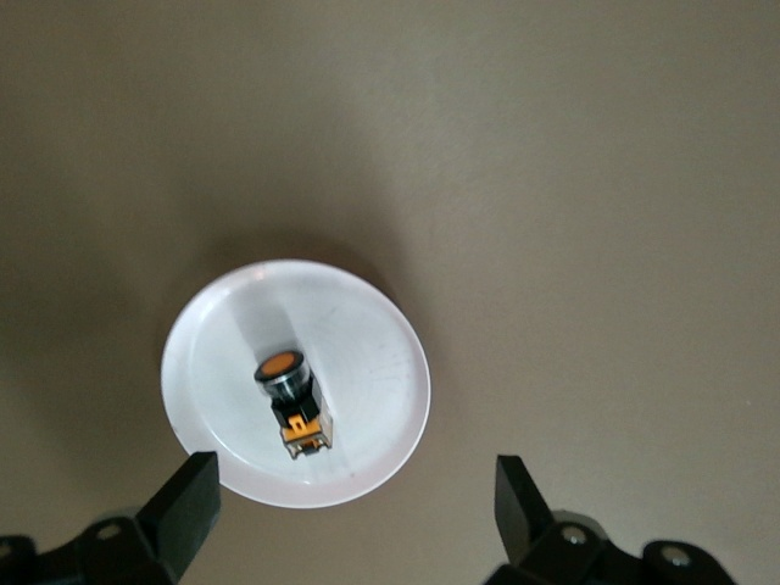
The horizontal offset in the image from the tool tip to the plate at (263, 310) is 77 mm left.
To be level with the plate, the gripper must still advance 168 mm.
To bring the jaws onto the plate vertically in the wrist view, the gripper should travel 30 mm up.
